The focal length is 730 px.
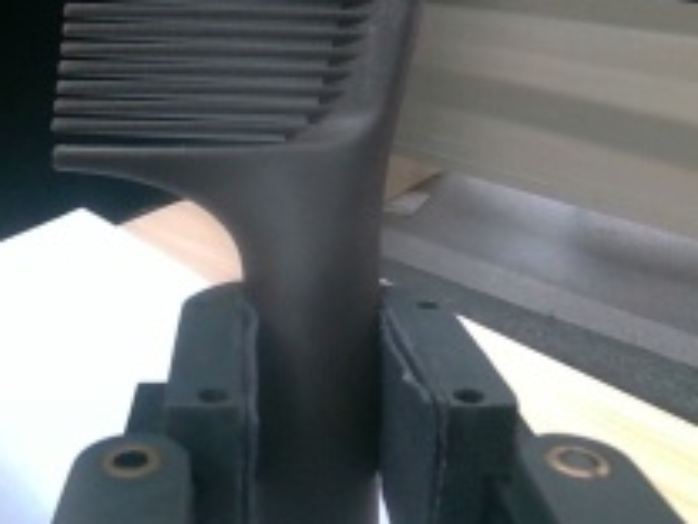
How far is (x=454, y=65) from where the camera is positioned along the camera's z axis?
157.9cm

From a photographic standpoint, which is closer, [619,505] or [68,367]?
[619,505]

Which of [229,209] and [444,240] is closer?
[229,209]

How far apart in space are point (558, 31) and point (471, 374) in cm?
143.5

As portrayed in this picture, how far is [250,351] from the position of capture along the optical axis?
82mm

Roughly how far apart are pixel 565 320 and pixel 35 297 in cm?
135.3

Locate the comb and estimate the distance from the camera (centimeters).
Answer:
(273, 102), 8.5 centimeters

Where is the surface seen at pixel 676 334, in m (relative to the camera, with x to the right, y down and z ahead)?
(0.644, 0.147, 1.553)

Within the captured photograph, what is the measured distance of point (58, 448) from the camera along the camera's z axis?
0.302 metres

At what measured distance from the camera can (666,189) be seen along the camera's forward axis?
1385mm

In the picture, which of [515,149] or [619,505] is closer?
[619,505]

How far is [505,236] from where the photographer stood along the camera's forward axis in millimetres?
1933

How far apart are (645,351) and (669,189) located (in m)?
0.325

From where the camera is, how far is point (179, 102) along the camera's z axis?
0.084 m

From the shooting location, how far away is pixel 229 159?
8.3cm

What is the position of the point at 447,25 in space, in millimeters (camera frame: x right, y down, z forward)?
(194, -480, 1553)

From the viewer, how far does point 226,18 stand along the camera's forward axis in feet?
0.281
